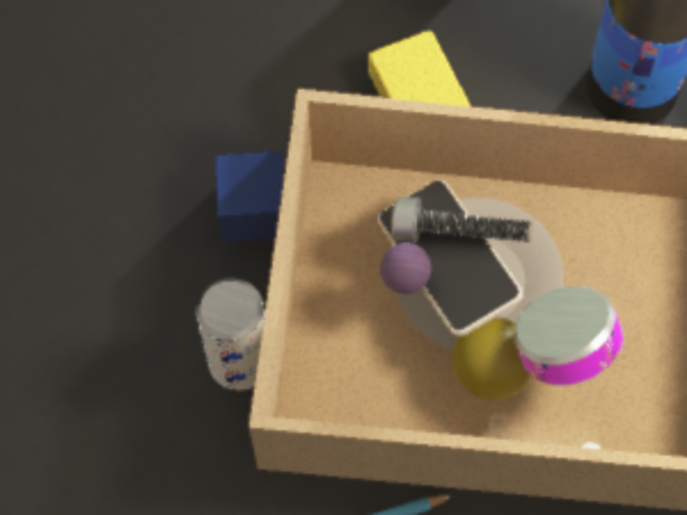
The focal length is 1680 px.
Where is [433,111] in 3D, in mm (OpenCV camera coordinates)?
(77, -125, 1427)

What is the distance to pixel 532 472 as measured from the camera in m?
1.356

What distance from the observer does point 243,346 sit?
4.459ft

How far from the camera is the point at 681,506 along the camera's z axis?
140.5cm

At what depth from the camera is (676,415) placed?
1.443m

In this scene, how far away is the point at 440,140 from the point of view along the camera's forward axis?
4.828 ft

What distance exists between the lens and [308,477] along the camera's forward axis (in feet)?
4.689

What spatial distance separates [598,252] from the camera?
4.928 feet

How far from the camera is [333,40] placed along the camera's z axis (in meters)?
1.592

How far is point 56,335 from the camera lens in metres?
1.481
